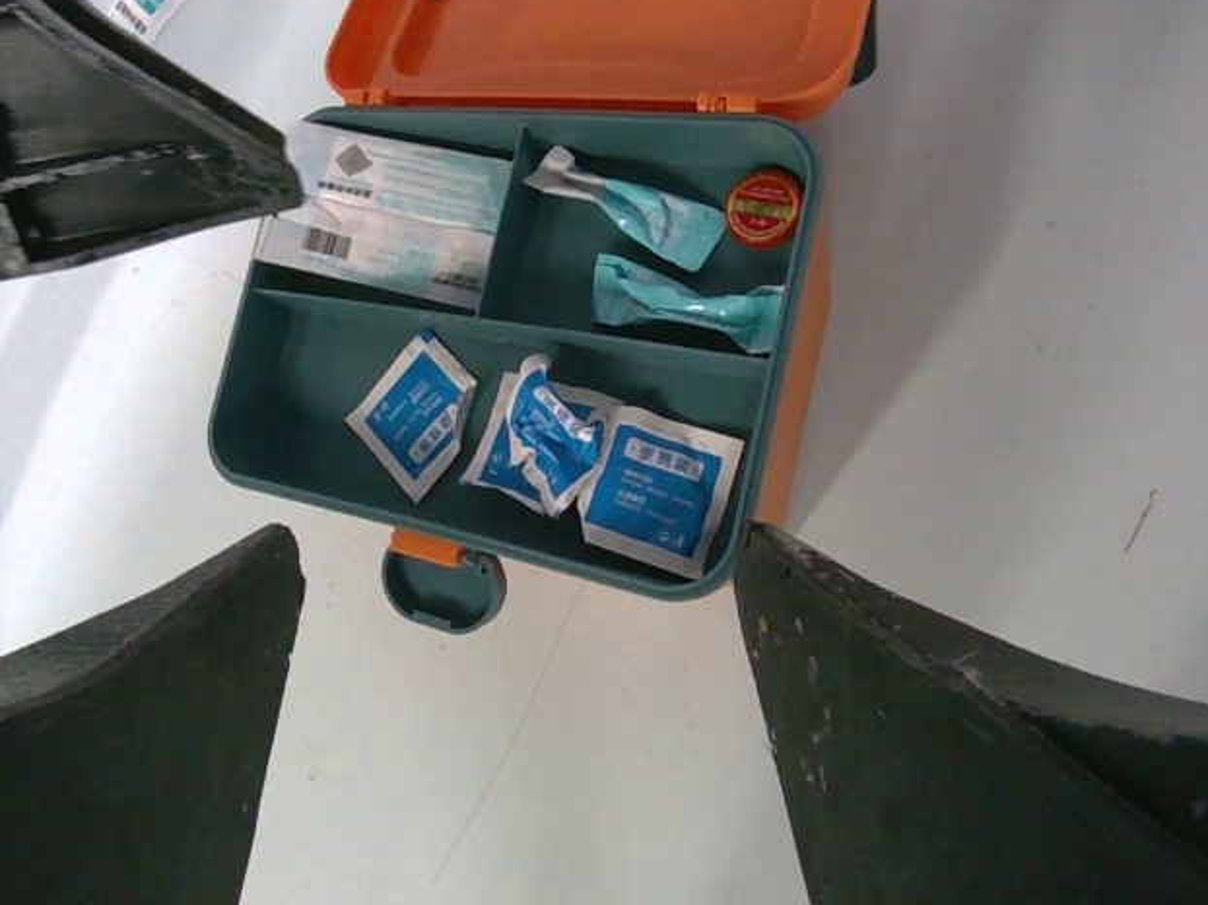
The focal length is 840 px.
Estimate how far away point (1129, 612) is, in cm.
31.2
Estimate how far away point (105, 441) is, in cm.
53.8
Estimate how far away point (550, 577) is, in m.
0.405
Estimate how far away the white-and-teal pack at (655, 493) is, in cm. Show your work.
Real span ≈ 4.8 cm
Edges: (634, 557), (680, 423)
Apparent span = √((680 − 634)² + (557 − 423)²) = 142 px
Depth = focal length × real span ÷ apparent span = 840 × 4.8 ÷ 142 = 28.4 cm
